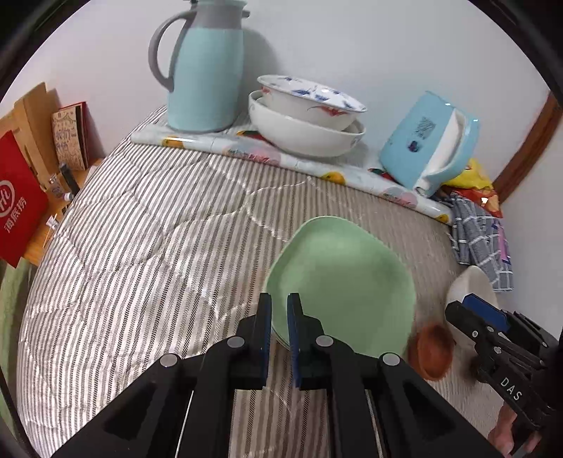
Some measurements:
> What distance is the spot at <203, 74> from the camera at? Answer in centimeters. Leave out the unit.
22.7
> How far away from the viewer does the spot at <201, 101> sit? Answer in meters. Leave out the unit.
0.263
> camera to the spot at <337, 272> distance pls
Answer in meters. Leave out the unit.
0.201
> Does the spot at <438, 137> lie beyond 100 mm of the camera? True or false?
true
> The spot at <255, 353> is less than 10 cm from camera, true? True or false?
true
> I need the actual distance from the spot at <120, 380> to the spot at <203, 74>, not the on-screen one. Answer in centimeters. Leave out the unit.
37.9
